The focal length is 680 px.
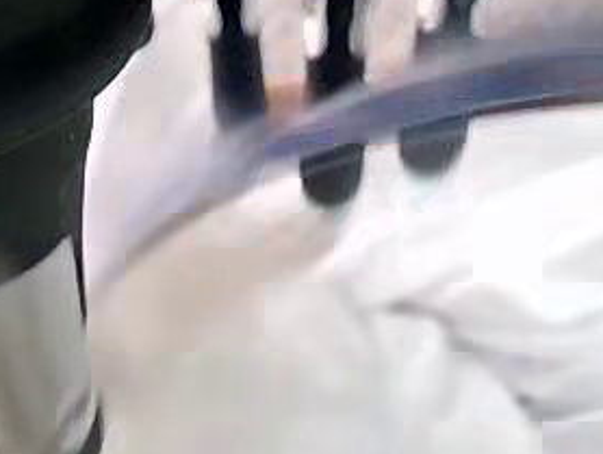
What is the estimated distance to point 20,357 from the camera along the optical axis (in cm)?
10.9

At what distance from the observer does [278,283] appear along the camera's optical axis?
22.5 centimetres

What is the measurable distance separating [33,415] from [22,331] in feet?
0.090

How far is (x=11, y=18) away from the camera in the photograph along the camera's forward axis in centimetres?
5.5

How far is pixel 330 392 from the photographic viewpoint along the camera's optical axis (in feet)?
0.653

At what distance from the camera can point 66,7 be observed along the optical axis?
59mm

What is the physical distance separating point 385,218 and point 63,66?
0.157m

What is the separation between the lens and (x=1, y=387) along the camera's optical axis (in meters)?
0.112

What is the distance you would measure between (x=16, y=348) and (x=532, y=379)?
0.445 ft

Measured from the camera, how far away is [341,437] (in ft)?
0.627

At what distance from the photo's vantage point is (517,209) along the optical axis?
0.646 feet

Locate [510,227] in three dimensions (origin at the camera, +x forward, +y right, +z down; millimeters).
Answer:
(194, 57, 0)

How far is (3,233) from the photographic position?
0.082 metres

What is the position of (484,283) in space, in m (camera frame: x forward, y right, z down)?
(0.195, 0.050, 0.015)

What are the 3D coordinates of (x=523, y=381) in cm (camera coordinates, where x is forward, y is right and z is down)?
(19.0, 5.8, 4.1)
